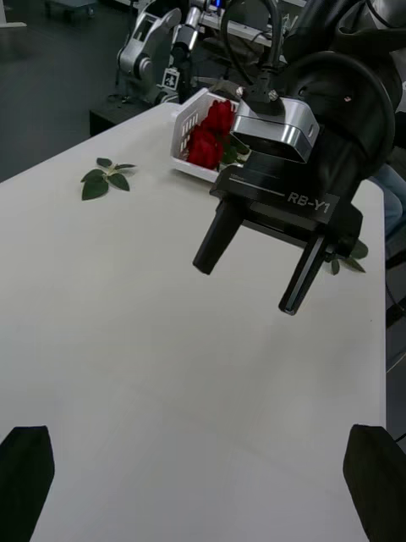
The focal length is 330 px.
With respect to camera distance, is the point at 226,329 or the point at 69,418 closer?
the point at 69,418

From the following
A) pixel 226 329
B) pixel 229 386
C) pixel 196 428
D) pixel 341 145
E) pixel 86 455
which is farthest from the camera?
pixel 226 329

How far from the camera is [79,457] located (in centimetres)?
33.4

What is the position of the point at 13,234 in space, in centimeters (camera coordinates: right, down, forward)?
(-29.9, -5.9, 52.6)

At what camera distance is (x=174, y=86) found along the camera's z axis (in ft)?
6.192

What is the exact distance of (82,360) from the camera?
406mm

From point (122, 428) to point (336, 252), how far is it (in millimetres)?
287

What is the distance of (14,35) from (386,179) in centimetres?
413.2

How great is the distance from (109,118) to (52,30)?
114.38 inches

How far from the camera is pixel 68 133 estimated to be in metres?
2.399

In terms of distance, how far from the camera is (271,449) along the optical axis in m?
0.380

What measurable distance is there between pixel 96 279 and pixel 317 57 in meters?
0.391

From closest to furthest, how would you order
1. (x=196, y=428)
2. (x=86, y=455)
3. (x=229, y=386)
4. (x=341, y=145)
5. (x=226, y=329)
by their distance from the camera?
(x=341, y=145), (x=86, y=455), (x=196, y=428), (x=229, y=386), (x=226, y=329)

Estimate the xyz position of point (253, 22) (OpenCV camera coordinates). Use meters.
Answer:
(0.419, -1.998, 2.632)

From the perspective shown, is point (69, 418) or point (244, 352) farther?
point (244, 352)

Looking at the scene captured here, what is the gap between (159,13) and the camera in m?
1.923

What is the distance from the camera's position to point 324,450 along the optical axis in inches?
15.45

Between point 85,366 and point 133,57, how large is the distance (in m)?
2.026

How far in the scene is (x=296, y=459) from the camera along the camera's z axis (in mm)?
378

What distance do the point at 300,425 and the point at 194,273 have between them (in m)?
0.273

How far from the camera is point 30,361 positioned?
1.283ft

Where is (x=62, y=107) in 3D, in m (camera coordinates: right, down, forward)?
(-1.122, -1.320, 2.656)

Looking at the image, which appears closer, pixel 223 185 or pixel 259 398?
pixel 223 185
